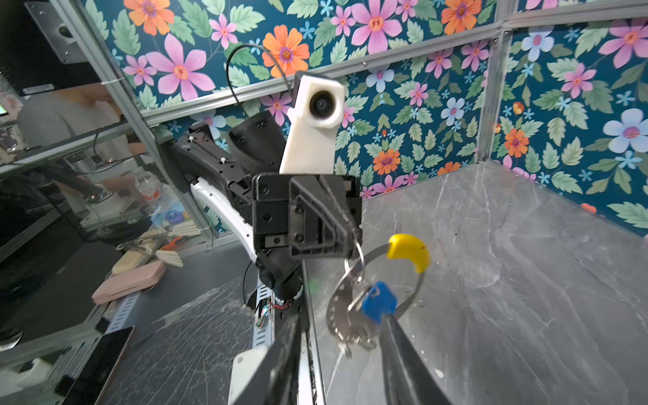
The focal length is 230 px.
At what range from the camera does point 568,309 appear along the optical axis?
1.327 feet

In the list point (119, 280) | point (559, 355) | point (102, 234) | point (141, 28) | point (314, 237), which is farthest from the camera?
point (102, 234)

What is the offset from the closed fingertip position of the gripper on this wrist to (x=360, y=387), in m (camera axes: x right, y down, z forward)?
(0.034, 0.247, 0.281)

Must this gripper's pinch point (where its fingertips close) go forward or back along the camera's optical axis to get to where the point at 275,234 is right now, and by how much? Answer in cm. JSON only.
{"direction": "forward", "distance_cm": 10.7}

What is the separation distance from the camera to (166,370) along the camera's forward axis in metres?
0.45

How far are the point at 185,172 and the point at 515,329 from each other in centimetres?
65.4

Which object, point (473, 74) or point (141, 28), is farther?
point (473, 74)

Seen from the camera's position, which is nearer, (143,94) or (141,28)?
(141,28)

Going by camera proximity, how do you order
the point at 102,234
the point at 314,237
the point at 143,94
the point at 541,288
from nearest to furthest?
the point at 314,237 → the point at 541,288 → the point at 143,94 → the point at 102,234

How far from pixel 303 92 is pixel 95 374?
69.2cm

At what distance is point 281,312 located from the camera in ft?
1.64

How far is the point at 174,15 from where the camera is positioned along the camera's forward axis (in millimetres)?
506

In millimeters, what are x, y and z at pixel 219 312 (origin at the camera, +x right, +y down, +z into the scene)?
(-281, 256, 531)

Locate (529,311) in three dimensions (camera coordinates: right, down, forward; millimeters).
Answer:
(344, 198, 415)

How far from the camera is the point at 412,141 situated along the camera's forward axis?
0.80 metres

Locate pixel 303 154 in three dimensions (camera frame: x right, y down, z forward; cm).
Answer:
(-3.2, -3.5, 20.4)

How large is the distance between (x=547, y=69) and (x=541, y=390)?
692mm

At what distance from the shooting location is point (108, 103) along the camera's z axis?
2.109ft

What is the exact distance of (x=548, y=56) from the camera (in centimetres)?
59.6

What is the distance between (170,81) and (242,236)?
423 millimetres

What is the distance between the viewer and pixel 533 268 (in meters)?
0.48

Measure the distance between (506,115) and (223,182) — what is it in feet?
2.84

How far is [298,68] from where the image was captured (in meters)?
0.61

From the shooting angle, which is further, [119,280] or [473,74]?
[473,74]

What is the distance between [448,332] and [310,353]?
25.7cm

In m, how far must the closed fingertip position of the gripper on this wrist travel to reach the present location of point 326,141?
0.15

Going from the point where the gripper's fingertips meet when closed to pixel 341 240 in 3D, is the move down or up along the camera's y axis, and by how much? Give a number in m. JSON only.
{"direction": "up", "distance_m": 0.025}
